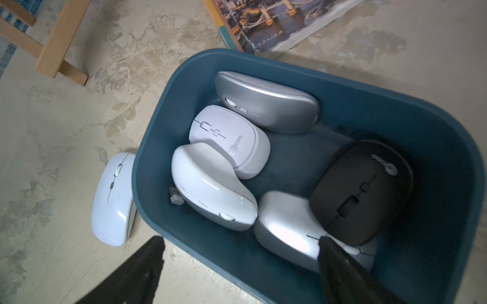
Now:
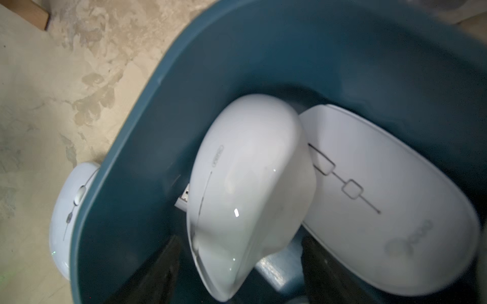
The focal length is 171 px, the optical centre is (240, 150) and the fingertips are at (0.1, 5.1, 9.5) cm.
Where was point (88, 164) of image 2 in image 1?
[121, 152]
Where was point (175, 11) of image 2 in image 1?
[170, 61]
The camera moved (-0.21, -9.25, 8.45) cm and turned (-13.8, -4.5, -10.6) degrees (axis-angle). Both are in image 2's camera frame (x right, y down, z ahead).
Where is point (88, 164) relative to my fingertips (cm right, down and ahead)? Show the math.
In image 1: (121, 152)
Lens distortion: small
Corrected for the turn = (121, 152) rotated by (13.8, 4.5, 10.6) degrees = (141, 90)
Disparity in y = 90 - 164 = -74 px
Pixels from centre = 90 - 150 = -60 px
Depth = (focal length * move down - pixels from centre * move ahead) / disparity = (171 * (-9.25) - (-60) * 8.45) / (-74) = (-1581.75 - (-507)) / (-74) = -1074.75 / (-74) = 14.5 cm
Right of the camera = (x - centre x) * depth / focal length = (88 - 240) * 14.5 / 171 = -12.9 cm
Down from the camera = (y - centre y) * depth / focal length = (164 - 150) * 14.5 / 171 = 1.2 cm
From the fingertips = (right, down, depth) - fingertips = (-12.9, 1.2, 14.5) - (0.1, 5.1, 9.5) = (-13.0, -3.9, 5.0) cm
Between the fingers? no
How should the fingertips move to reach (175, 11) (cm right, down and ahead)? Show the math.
In image 1: (170, 61)
Lens distortion: small
Corrected for the turn = (170, 61) rotated by (13.8, 4.5, 10.6) degrees = (198, -9)
Disparity in x = 198 - 175 = 23 px
Pixels from centre = 198 - 240 = -42 px
Depth = (focal length * move right - pixels from centre * move ahead) / disparity = (171 * (-0.21) - (-42) * 8.45) / 23 = (-35.91 - (-354.9)) / 23 = 318.99 / 23 = 13.9 cm
Right of the camera ≈ -5.3 cm
Down from the camera ≈ -10.5 cm
From the fingertips = (right, down, depth) - fingertips = (-5.3, -10.5, 13.9) - (0.1, 5.1, 9.5) = (-5.4, -15.6, 4.4) cm
Between the fingers? no
